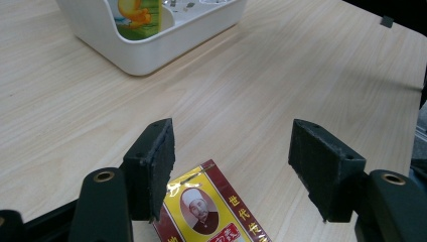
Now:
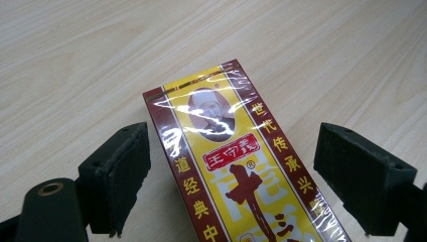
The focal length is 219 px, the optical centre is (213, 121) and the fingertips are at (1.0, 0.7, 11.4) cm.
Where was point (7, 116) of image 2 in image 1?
out of view
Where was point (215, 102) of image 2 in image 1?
[200, 199]
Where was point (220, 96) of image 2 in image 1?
[203, 193]
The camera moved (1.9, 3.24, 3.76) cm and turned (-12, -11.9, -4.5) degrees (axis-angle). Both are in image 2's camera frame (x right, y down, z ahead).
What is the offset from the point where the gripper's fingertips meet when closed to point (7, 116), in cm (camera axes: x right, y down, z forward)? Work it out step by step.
In image 1: out of view, so can't triangulate
Depth ≈ 14.0 cm
Right of the camera = (x - centre x) * depth / focal length = (7 - 213) * 14.0 / 219 = -13.2 cm
Down from the camera = (y - centre y) * depth / focal length = (116 - 121) * 14.0 / 219 = -0.3 cm
From the fingertips = (right, down, depth) - fingertips = (-13.2, -0.3, 14.0) - (1.0, 0.7, 11.4) = (-14.2, -1.0, 2.6) cm
Between the fingers? no
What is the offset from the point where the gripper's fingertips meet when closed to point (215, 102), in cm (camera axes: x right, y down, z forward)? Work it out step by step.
In image 1: (200, 199)
Lens distortion: small
Without the rotation = (200, 199) rotated by (12, 11.9, 4.5) degrees = (241, 151)
Shift in y = 151 - 102 = 49 px
Pixels from centre = 151 - 121 = 30 px
Depth = (focal length * move down - pixels from centre * move ahead) / shift = (219 * 3.24 - 30 * 3.76) / 49 = (709.56 - 112.8) / 49 = 596.76 / 49 = 12.2 cm
Right of the camera = (x - centre x) * depth / focal length = (215 - 213) * 12.2 / 219 = 0.1 cm
Down from the camera = (y - centre y) * depth / focal length = (102 - 121) * 12.2 / 219 = -1.1 cm
From the fingertips = (right, down, depth) - fingertips = (0.1, -1.1, 12.2) - (1.0, 0.7, 11.4) = (-0.9, -1.8, 0.8) cm
Between the fingers? maybe
